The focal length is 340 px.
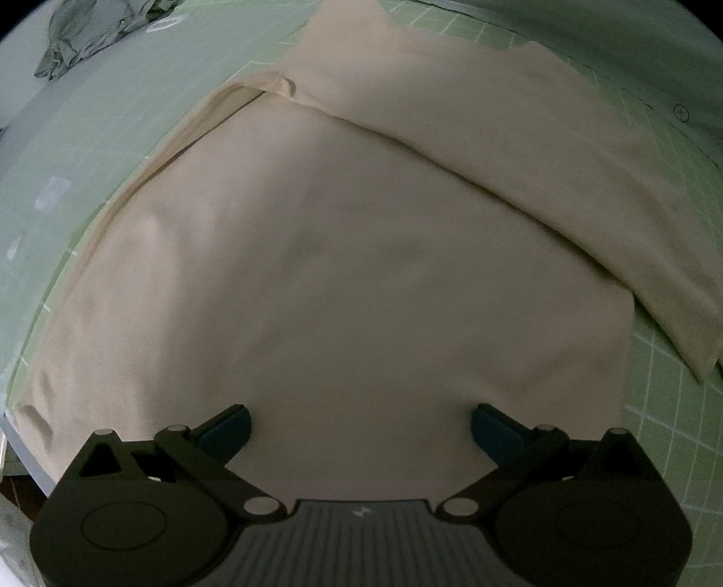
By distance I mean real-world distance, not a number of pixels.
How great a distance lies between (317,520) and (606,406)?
0.160m

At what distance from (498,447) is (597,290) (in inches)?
4.68

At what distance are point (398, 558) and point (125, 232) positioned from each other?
0.725ft

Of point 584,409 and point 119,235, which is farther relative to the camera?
point 119,235

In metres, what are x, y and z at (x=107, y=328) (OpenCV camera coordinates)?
(-0.145, 0.010, 0.147)

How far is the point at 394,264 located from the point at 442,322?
0.118ft

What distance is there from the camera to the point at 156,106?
21.6cm

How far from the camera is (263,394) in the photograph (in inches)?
5.42

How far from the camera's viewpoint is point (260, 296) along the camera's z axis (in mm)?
153

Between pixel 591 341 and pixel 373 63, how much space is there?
25.7 centimetres

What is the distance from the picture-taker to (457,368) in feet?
0.470

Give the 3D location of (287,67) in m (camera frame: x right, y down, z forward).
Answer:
(-0.066, -0.206, 0.222)

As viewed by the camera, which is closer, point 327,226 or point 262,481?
point 262,481

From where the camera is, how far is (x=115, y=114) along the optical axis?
8.62 inches

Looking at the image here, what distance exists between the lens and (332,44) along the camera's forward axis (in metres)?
0.237

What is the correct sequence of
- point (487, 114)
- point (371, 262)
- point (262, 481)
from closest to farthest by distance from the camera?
point (262, 481), point (371, 262), point (487, 114)

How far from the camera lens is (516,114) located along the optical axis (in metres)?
0.204

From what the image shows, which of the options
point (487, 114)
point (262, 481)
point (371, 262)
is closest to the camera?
point (262, 481)

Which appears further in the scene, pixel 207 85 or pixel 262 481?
pixel 207 85

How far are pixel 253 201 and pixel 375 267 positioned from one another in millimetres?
79

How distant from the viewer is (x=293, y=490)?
0.412 ft

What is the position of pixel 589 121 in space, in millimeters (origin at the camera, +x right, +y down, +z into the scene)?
(201, -170, 215)

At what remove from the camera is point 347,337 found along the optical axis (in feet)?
0.483
